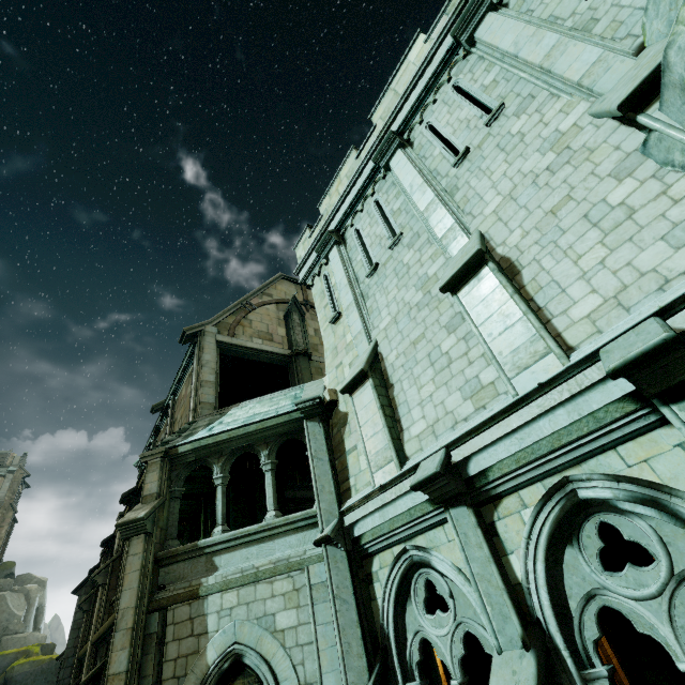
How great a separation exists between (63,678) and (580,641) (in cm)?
2282

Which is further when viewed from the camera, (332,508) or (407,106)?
(407,106)

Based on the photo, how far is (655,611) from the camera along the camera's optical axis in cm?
367

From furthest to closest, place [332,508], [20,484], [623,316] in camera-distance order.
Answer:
[20,484] > [332,508] > [623,316]

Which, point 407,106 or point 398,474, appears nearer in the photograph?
point 398,474

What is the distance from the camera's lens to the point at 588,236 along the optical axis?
4.84 meters

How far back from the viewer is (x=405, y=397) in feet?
23.5

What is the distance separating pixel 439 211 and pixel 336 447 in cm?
621

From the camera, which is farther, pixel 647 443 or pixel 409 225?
pixel 409 225

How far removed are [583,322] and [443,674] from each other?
60.2 ft

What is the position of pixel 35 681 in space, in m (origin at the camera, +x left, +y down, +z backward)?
(27.59, 30.48, -30.81)

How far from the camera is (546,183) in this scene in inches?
223

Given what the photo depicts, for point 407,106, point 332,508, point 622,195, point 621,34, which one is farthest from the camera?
point 407,106

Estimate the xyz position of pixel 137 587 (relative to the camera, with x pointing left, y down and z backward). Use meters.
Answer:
(4.48, 5.35, -7.49)

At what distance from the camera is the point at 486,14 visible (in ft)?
25.2

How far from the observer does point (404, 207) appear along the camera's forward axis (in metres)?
9.10

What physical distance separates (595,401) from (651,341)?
1.05m

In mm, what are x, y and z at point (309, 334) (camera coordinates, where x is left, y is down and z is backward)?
(1728, -425, -18125)

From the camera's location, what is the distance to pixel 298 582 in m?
7.21

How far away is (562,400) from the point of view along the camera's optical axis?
4414 millimetres

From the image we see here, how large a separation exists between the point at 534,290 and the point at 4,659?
174ft

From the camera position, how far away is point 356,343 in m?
9.16

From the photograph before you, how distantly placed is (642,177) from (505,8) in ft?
19.5
